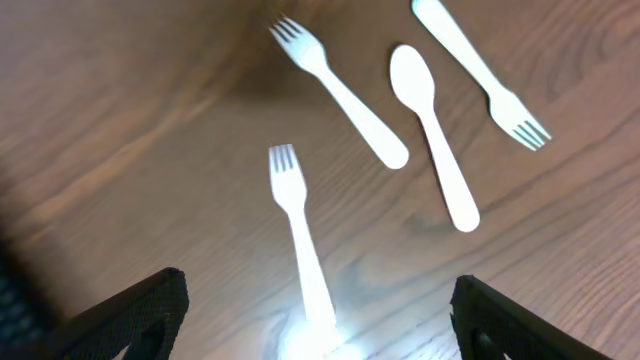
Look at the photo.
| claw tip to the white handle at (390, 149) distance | 7.8 in |
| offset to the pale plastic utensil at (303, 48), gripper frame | 0.5 in left / 2.3 in up / 8.8 in forward |
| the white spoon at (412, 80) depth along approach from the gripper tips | 8.2 in |
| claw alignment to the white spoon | 3.1 in right / 1.3 in up |
